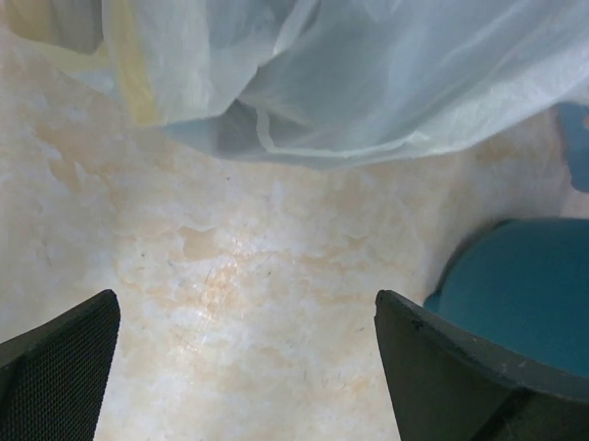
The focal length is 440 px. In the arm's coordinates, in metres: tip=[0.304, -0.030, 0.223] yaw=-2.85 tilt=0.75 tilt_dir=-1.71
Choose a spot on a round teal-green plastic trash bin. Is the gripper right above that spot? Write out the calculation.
Round teal-green plastic trash bin: at (556, 288)
Going straight down, the gripper lands at: (147, 219)
Error right in the image ≈ 0.308 m
Error up in the image ≈ -0.055 m
Image right, in the arm's axes = (cos(yaw), sin(yaw)) = (cos(-2.85), sin(-2.85)) = (-0.958, -0.287)
Image up, in the arm's axes = (-sin(yaw), cos(yaw)) = (0.287, -0.958)
Move = error right × image right + error up × image up = 0.308 × (-0.958, -0.287) + (-0.055) × (0.287, -0.958) = (-0.311, -0.036) m
Target = tip + move = (0.304, -0.030) + (-0.311, -0.036) = (-0.007, -0.066) m
Length of the move = √((-0.311)² + (-0.036)²) = 0.313 m
Lined up (within 0.02 m)? 0.313 ≥ 0.02, so no
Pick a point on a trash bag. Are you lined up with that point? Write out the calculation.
Trash bag: at (322, 84)
Going straight down, the gripper lands at: (147, 219)
Error right in the image ≈ 0.039 m
Error up in the image ≈ 0.076 m
Image right, in the arm's axes = (cos(yaw), sin(yaw)) = (cos(-2.85), sin(-2.85)) = (-0.958, -0.287)
Image up, in the arm's axes = (-sin(yaw), cos(yaw)) = (0.287, -0.958)
Move = error right × image right + error up × image up = 0.039 × (-0.958, -0.287) + 0.076 × (0.287, -0.958) = (-0.016, -0.084) m
Target = tip + move = (0.304, -0.030) + (-0.016, -0.084) = (0.288, -0.114) m
Length of the move = √((-0.016)² + (-0.084)²) = 0.086 m
Lined up (within 0.02 m)? 0.086 ≥ 0.02, so no
